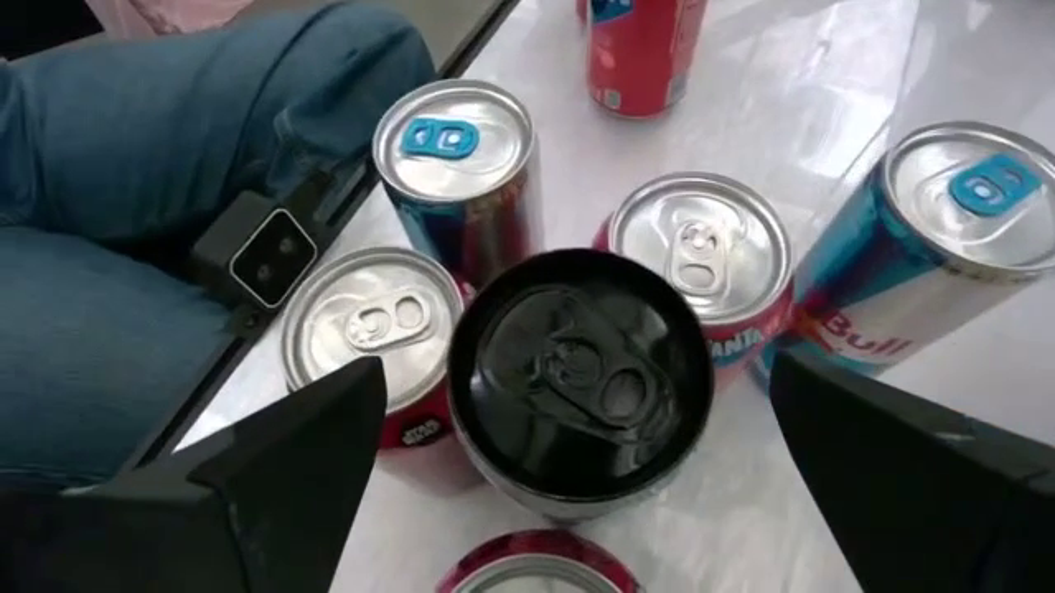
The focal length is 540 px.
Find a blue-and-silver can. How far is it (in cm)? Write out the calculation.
Position in the image: (455, 147)
Endpoints: (399, 212), (536, 144)
Apparent size = sqrt((536 - 399)^2 + (212 - 144)^2) = 153 px
Physical size ≈ 5.0 cm
Distance = focal length * physical size / apparent size = 540 * 5.0 / 153 = 17.6 cm
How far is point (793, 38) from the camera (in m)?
0.372
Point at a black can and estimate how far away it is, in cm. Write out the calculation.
Position in the image: (581, 371)
Endpoints: (520, 264), (638, 499)
Apparent size = sqrt((638 - 520)^2 + (499 - 264)^2) = 263 px
Physical size ≈ 5.5 cm
Distance = focal length * physical size / apparent size = 540 * 5.5 / 263 = 11.3 cm
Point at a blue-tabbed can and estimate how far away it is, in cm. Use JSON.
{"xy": [935, 244], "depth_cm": 14.4}
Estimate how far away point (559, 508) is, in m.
0.109
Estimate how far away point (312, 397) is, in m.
0.083
